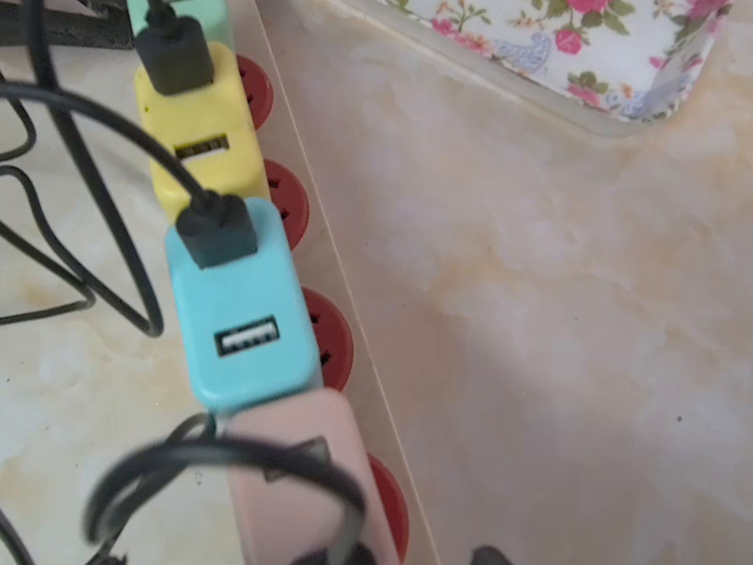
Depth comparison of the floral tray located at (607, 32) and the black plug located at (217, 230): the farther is the floral tray.
